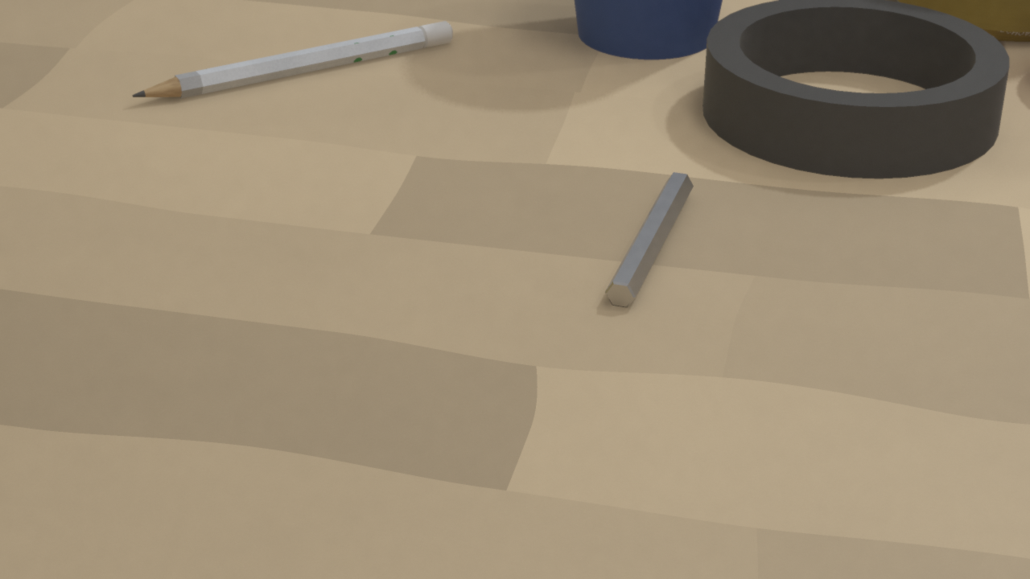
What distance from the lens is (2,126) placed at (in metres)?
0.552

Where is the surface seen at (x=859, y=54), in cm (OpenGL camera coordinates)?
(12.1, 8.2, -59.3)

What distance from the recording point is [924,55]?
1.906 ft

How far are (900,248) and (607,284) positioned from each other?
87mm

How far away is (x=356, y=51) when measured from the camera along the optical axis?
0.598 m

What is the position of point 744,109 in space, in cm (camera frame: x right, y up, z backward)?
(7.2, 5.6, -53.3)

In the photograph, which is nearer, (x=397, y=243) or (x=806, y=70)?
(x=397, y=243)

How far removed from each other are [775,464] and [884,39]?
0.244 metres

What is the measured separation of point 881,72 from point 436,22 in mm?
159

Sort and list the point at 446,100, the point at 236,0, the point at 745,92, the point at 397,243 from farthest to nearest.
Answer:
the point at 236,0 → the point at 446,100 → the point at 745,92 → the point at 397,243

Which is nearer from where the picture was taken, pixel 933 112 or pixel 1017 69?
pixel 933 112

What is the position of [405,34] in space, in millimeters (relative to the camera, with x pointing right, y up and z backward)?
(-39, 91, -607)

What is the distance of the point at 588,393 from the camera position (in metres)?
0.416

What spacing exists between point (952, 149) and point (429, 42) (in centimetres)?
19.3

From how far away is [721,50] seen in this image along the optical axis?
0.550 metres

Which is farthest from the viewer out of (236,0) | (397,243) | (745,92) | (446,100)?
(236,0)

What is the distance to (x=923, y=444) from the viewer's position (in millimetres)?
398

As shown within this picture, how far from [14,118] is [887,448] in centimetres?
31.3

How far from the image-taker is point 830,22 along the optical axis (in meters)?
0.589

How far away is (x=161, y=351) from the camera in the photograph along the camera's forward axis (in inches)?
17.01

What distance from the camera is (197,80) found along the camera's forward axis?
571 millimetres

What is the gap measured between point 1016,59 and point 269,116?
0.267m
